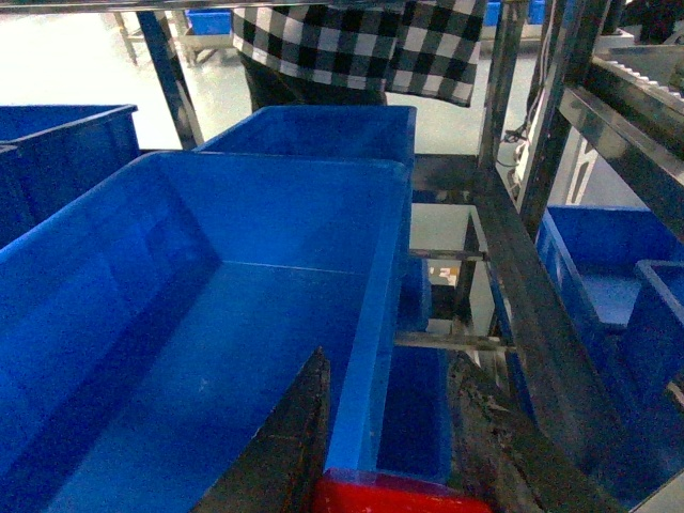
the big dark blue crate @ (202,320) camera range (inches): 21
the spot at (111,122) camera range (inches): 36
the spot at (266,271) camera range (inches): 23
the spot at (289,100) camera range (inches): 42
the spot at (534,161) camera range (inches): 34
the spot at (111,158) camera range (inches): 37
